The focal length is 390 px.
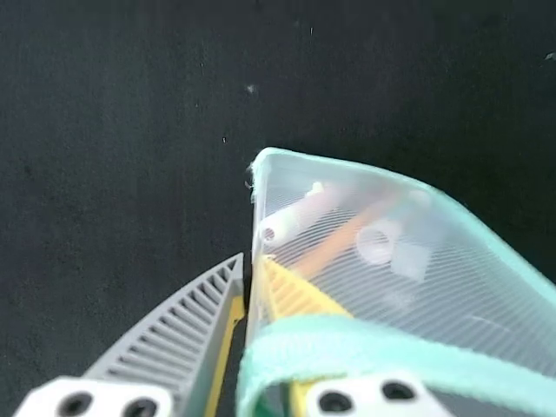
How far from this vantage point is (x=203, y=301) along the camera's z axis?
4.33 inches

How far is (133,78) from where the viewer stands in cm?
29.2

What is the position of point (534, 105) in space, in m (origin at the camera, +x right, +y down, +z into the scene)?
(0.195, -0.072, 0.291)

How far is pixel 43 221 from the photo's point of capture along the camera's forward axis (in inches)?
11.11

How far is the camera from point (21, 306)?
0.907 ft

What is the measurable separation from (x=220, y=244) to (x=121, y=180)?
8.5 centimetres

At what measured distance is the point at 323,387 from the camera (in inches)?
2.96

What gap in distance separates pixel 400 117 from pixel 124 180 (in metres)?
0.20

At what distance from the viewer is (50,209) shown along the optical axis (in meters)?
0.28

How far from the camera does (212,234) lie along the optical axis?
281 millimetres

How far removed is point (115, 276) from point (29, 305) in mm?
63

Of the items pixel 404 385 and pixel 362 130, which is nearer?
pixel 404 385

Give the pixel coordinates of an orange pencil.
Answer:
(334, 244)

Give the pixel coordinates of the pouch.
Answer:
(391, 261)

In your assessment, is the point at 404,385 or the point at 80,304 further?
the point at 80,304

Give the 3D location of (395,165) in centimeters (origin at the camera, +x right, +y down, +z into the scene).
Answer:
(9.1, -2.7, 28.5)

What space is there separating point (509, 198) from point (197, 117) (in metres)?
0.23

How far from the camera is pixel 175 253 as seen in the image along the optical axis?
28.0 cm

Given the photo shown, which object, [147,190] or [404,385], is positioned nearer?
[404,385]
